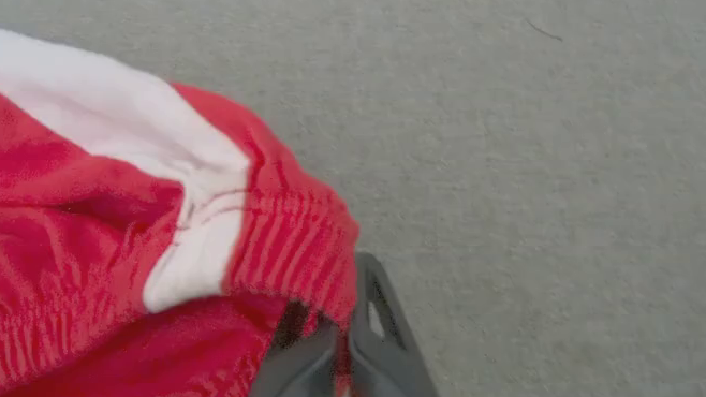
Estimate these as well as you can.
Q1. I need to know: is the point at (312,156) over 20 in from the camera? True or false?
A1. False

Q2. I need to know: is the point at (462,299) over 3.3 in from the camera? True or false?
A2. True

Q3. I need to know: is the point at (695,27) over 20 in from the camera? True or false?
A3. False

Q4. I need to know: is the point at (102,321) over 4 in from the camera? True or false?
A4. True

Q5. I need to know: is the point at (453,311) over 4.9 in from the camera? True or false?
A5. True

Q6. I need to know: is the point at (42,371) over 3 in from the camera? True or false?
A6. True

